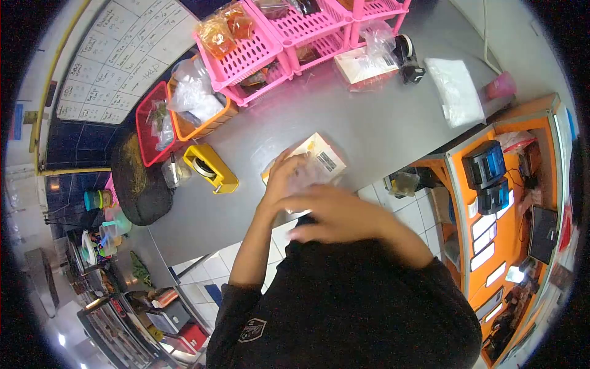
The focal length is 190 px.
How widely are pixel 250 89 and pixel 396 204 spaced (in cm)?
127.7

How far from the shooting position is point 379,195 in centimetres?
130.1

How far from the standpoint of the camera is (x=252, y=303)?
13.74 inches

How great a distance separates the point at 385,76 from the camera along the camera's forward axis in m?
0.451

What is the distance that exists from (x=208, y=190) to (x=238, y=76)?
0.462m

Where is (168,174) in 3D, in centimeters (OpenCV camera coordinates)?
(-49.2, -3.4, 61.4)

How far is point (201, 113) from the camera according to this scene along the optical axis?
55.4 cm

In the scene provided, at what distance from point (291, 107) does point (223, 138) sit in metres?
0.261

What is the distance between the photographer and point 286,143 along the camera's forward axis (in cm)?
61.8

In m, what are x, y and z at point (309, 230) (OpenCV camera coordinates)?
(0.018, 0.067, 0.261)

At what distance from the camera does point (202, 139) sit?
0.633 meters

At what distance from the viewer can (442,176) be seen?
22.31 inches

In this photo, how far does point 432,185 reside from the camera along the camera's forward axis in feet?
2.864

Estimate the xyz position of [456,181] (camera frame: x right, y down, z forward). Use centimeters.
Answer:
(56.0, -0.5, 48.3)

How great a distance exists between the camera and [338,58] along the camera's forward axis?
46.0 cm
